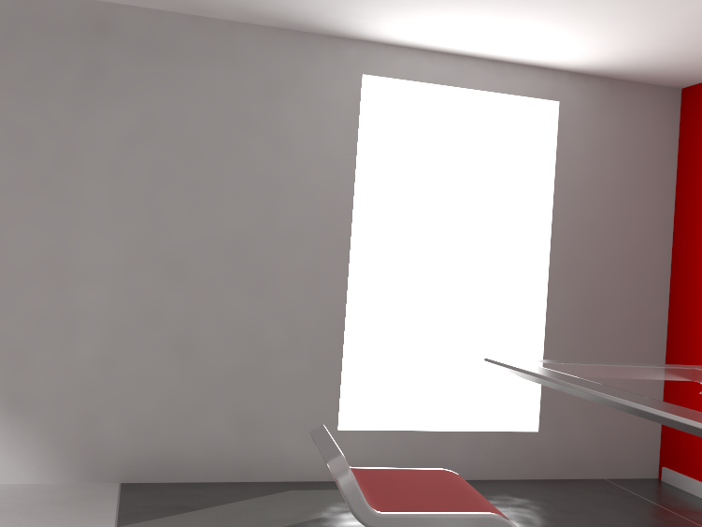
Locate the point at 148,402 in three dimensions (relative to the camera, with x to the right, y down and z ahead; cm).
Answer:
(-111, 76, 463)

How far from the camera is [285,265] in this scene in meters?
4.81

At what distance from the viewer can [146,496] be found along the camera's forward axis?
4376 millimetres

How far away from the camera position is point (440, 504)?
1845mm

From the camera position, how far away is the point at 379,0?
414cm

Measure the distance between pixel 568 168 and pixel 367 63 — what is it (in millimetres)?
1453

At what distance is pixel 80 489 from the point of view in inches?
175

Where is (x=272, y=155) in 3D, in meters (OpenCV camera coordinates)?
(-0.45, -0.62, 4.78)

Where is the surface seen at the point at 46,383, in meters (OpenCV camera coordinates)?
(-1.62, 0.63, 4.51)

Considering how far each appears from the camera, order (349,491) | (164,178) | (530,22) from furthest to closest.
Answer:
(164,178), (530,22), (349,491)

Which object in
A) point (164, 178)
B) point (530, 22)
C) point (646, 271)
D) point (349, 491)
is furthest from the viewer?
point (646, 271)

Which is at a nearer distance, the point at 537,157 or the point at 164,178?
the point at 164,178

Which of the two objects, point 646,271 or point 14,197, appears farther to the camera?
point 646,271

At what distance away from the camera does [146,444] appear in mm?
4632

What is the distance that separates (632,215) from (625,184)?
0.68 feet

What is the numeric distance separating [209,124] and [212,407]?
62.6 inches

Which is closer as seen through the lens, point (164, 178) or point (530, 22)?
point (530, 22)

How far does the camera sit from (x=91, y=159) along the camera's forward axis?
4.55 meters

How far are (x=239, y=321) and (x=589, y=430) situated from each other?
7.72ft

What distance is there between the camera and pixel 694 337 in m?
5.14

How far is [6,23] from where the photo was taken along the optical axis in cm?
444

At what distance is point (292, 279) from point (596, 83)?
7.70 feet

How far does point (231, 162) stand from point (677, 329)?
9.97 feet
